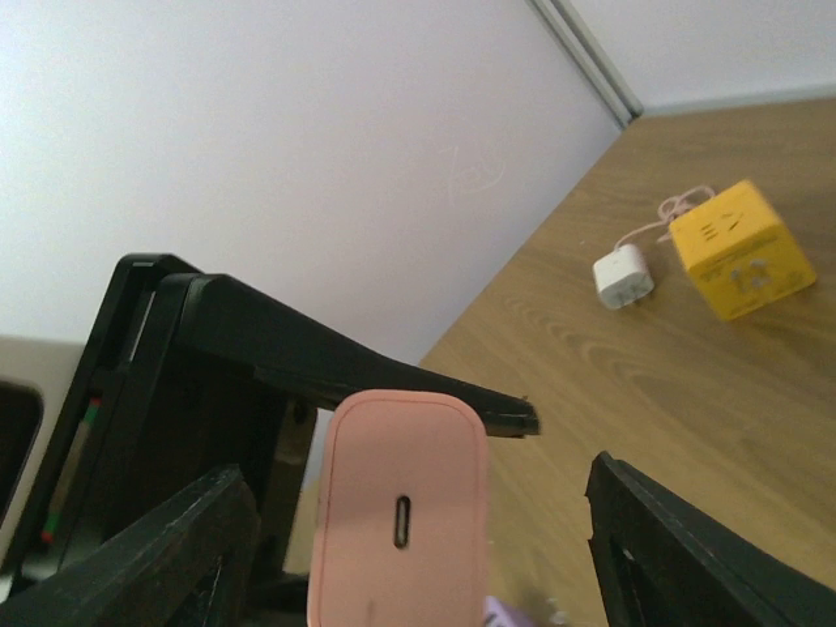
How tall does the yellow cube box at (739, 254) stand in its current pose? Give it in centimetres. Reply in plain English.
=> Its top is 6.0cm up.
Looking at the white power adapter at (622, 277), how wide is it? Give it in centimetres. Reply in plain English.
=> My estimate is 4.4cm.
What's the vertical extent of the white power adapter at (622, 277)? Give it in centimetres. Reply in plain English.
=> Its top is 2.8cm up.
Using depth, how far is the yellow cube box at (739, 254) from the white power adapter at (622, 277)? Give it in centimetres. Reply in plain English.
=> About 11.2cm, straight-line.
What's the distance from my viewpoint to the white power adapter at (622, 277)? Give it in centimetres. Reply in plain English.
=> Depth: 42.9cm.
